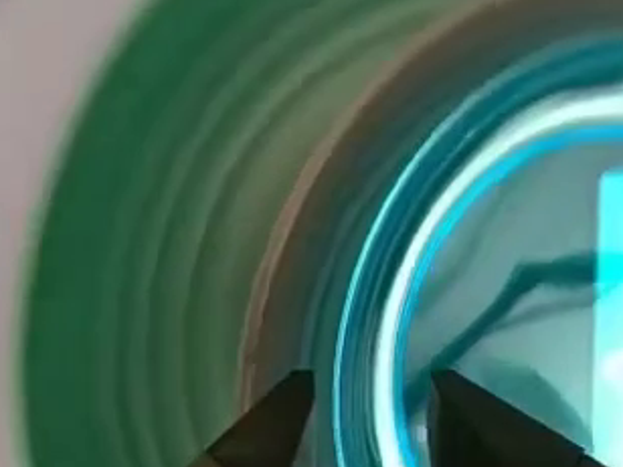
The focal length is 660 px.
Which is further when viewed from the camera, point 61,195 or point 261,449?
point 61,195

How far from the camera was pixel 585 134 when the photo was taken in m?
0.157

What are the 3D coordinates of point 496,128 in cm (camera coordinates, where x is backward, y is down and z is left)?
(-15.3, -2.4, -4.3)

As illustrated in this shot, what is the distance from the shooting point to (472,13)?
0.148 meters

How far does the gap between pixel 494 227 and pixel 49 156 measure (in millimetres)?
102

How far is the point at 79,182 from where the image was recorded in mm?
149

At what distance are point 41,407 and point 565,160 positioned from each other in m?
0.134

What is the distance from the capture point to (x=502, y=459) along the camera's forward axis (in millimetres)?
72

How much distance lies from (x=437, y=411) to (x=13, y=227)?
4.06 inches

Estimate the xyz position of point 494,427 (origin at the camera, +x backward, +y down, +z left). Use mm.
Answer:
(-81, 24, -23)

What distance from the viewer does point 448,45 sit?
0.147 metres

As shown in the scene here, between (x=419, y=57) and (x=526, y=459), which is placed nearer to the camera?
(x=526, y=459)

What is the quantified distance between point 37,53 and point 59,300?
0.056 metres

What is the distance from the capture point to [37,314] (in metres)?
0.145

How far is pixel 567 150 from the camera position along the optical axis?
0.514ft

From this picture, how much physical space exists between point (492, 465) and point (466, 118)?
0.308 feet

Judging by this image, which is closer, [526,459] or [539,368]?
[526,459]

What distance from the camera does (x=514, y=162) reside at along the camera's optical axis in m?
0.154

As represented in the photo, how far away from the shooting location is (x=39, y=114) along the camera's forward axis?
14.9 centimetres

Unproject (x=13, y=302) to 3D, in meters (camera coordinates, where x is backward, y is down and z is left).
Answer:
(-0.145, 0.015, 0.067)
